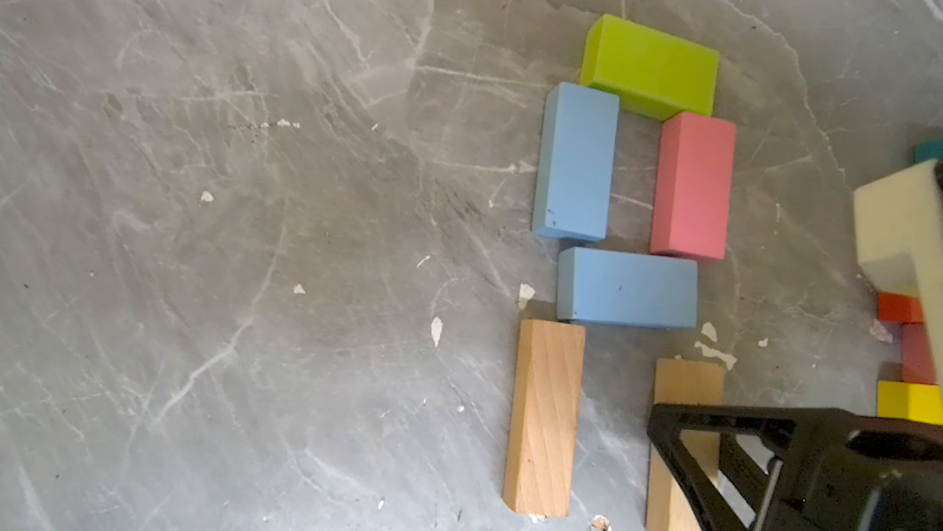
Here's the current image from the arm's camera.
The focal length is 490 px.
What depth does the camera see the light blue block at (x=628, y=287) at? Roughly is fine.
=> 21 centimeters
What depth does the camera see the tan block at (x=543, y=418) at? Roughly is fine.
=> 20 centimeters
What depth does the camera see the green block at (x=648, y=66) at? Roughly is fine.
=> 22 centimeters
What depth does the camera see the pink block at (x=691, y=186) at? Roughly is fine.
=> 22 centimeters
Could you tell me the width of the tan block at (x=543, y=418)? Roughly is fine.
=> 3 centimeters
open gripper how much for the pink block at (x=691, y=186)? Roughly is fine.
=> 3 centimeters
